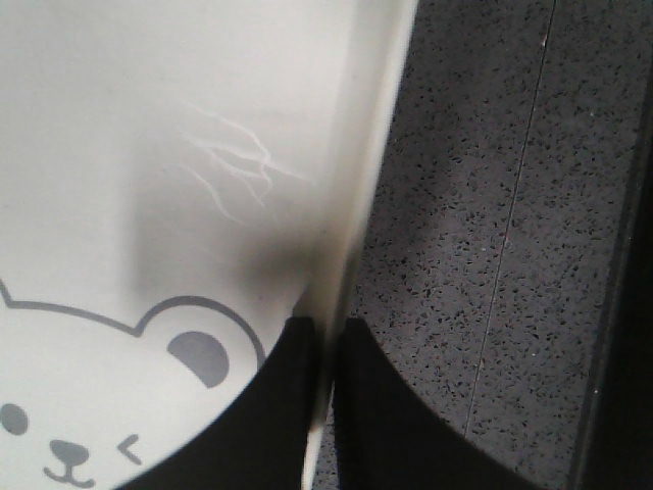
### How far is the point at (202, 41) from me, looking through this camera?
12.1 cm

### How far is the point at (290, 339) from me, looking through this camera?
10.2 cm

### So how far away from us is the point at (302, 23) in this picture?
11.8 cm

### How far away does the point at (521, 372) sit from the point where this was shot?
26.5 cm

### In terms of distance from the camera, does the point at (517, 409) exceed the point at (271, 411)? Return a boolean.
True

### How far apart are the point at (290, 339) and the point at (271, 411) in real space, point to point?
2.5 cm

